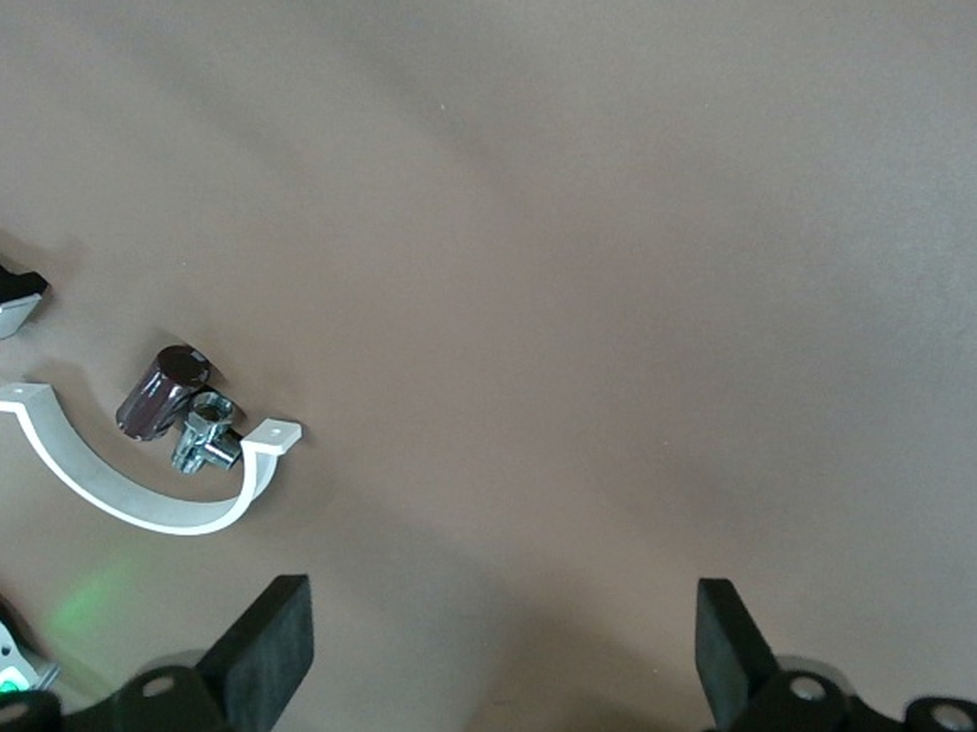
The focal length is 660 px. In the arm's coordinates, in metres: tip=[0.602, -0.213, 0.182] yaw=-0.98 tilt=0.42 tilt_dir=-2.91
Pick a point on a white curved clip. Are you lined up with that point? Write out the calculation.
White curved clip: at (61, 448)
Where the gripper would land: (579, 319)
Offset right in the picture: about -0.334 m
Offset up in the picture: about -0.103 m
Picture right, in the arm's axes = (cos(yaw), sin(yaw)) = (cos(-0.98), sin(-0.98)) = (0.557, -0.830)
Picture up, in the arm's axes = (-sin(yaw), cos(yaw)) = (0.830, 0.557)
Move = offset right * picture right + offset up * picture up = -0.334 * (0.557, -0.830) + (-0.103) * (0.830, 0.557) = (-0.272, 0.220) m
Target = tip + move = (0.602, -0.213) + (-0.272, 0.220) = (0.330, 0.007) m
Distance to move = sqrt((-0.272)^2 + 0.220^2) = 0.350 m
Lined up (within 0.02 m)? 0.350 >= 0.02, so no
